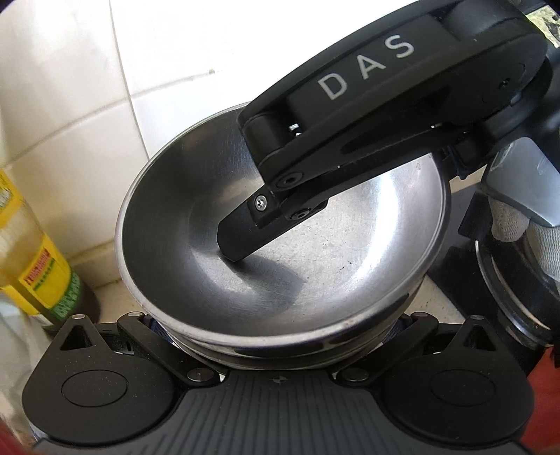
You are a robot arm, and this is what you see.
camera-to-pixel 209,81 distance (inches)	9.9
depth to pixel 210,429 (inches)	1.6
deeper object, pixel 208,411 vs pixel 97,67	pixel 97,67
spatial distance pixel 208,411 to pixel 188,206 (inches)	4.3
